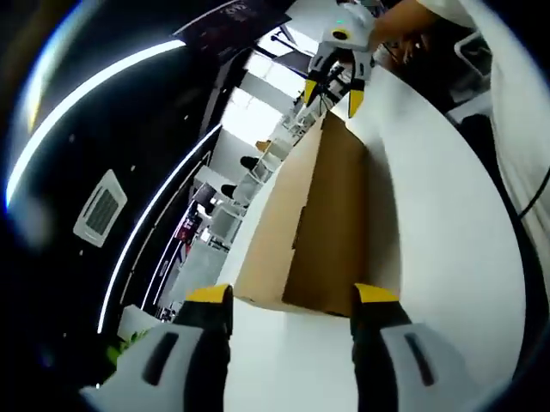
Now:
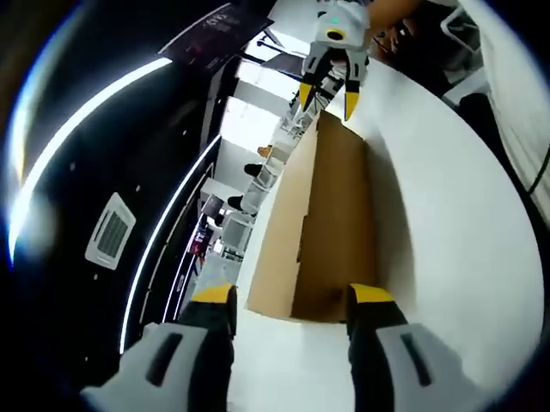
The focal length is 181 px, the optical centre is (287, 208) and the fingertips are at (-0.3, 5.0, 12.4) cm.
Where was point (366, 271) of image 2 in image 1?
[356, 268]
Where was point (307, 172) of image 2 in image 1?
[307, 168]
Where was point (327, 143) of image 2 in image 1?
[330, 143]
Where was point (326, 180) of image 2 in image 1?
[325, 177]
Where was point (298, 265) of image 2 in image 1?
[292, 254]
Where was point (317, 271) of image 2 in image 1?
[309, 266]
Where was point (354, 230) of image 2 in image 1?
[347, 227]
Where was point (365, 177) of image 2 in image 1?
[363, 181]
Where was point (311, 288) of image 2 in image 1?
[302, 281]
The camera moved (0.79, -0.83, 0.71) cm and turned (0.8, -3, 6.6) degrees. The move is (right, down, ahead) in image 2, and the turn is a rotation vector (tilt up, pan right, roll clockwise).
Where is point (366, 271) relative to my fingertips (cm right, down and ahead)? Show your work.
Same point in image 1: (356, 268)
Lens distortion: too large to triangulate
Estimated depth ≈ 16.0 cm
Right of the camera ≈ 7.8 cm
Down from the camera ≈ 6.2 cm
Offset = (right, down, depth) − fingertips = (7.8, 6.2, 16.0) − (-0.3, 5.0, 12.4) = (8.1, 1.2, 3.6) cm
Between the fingers? no
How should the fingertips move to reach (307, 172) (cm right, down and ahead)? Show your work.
Same point in image 1: (307, 168)
Lens distortion: small
Corrected for the turn = (307, 168) rotated by (-0.8, 3, -6.6) degrees = (312, 168)
Parallax in x = 312 − 307 = 5 px, too small to triangulate
Estimated depth ≈ 20.2 cm
Right of the camera = (x − centre x) × depth / focal length = (307 − 287) × 20.2 / 181 = 2.2 cm
Down from the camera = (y − centre y) × depth / focal length = (172 − 208) × 20.2 / 181 = -4.0 cm
Offset = (right, down, depth) − fingertips = (2.2, -4.0, 20.2) − (-0.3, 5.0, 12.4) = (2.5, -9.0, 7.8) cm
Between the fingers? no
